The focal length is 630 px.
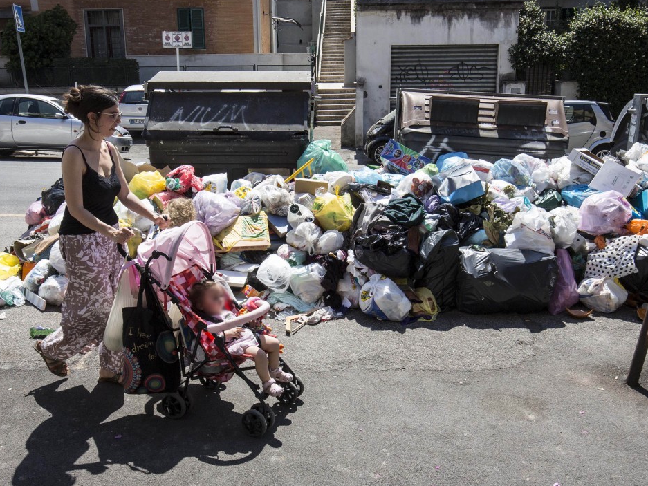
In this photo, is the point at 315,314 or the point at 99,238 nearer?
the point at 99,238

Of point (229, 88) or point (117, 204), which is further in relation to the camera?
point (229, 88)

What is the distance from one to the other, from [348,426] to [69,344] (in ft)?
6.18

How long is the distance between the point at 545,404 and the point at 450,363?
789 millimetres

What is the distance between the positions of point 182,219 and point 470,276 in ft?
8.23

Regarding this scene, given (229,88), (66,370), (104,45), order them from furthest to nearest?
(104,45) > (229,88) > (66,370)

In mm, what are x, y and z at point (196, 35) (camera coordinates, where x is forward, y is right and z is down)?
(26170, -5302, -8642)

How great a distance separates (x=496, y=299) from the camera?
18.1 ft

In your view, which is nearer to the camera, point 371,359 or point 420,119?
point 371,359

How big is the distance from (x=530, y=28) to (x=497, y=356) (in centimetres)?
1510

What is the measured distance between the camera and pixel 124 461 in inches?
138

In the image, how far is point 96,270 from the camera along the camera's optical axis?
3999 mm

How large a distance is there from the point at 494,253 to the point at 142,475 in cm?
355

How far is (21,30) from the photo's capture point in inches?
671

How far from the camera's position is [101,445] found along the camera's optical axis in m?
3.64

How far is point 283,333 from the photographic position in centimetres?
525

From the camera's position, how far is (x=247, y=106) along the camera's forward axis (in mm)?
7834

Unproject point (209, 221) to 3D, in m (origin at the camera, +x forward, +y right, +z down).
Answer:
(5.99, -1.09, -0.20)

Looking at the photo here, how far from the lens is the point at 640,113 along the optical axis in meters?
8.80

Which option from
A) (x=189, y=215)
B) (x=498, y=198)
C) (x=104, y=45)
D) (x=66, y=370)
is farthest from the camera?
(x=104, y=45)

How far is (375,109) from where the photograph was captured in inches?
695

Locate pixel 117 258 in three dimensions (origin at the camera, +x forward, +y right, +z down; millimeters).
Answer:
(4165, -1368, 101)

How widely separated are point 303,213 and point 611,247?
2.87m
